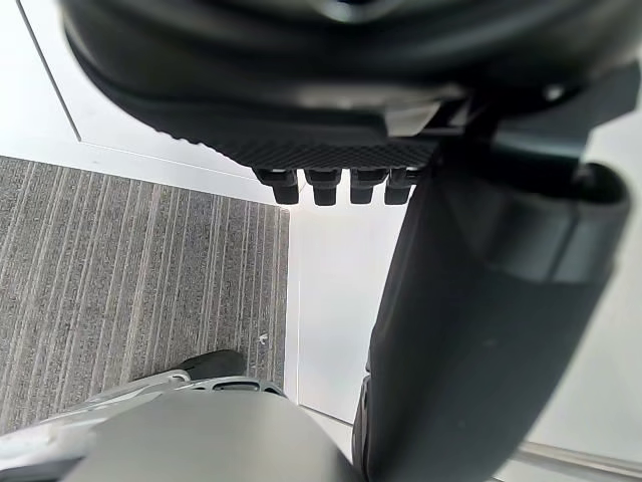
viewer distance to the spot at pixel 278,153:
0.078 m
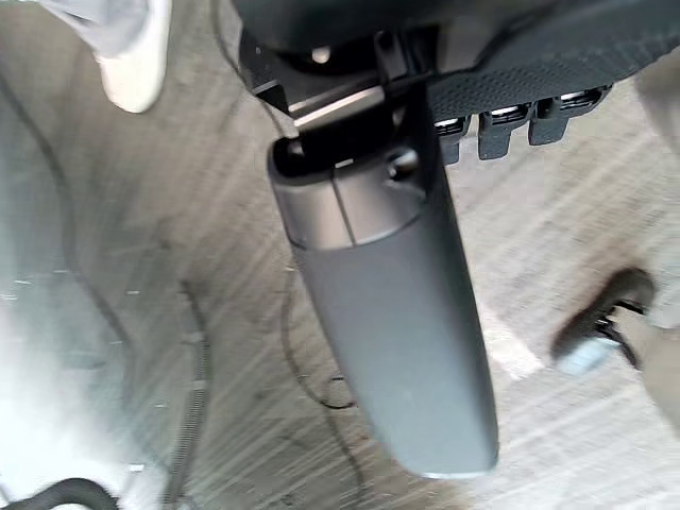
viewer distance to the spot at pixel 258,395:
0.839 m
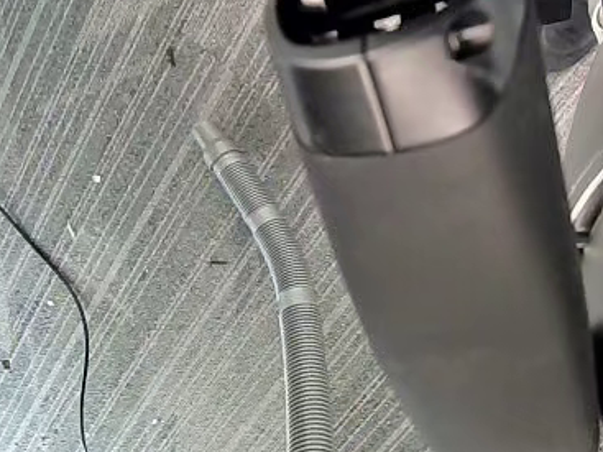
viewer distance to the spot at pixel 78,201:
0.809 m
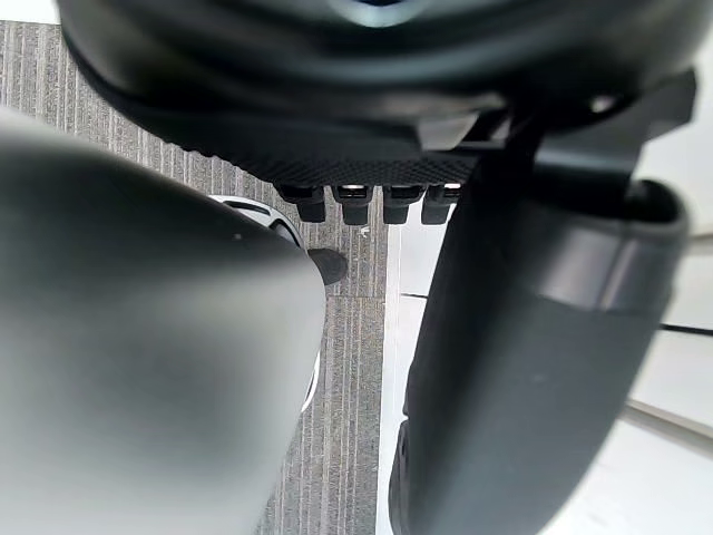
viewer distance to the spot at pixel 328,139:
0.059 m
